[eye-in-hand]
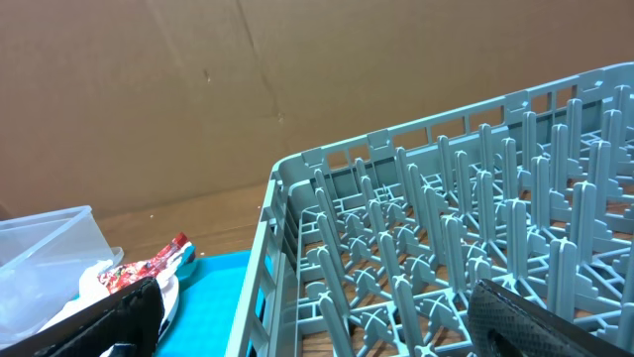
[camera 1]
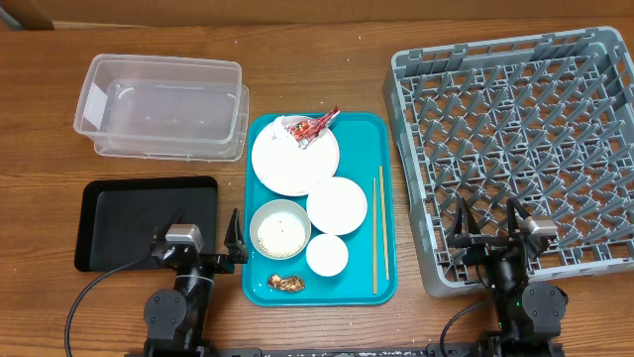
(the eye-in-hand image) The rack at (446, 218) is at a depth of 0.252 m.
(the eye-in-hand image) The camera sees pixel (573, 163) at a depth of 0.372 m.
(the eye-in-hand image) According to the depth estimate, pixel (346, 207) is 0.478 m from the camera.
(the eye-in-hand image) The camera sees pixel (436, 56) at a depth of 0.526 m.
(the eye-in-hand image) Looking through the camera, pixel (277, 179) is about 0.434 m away.
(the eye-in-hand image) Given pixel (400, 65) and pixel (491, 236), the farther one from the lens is pixel (400, 65).
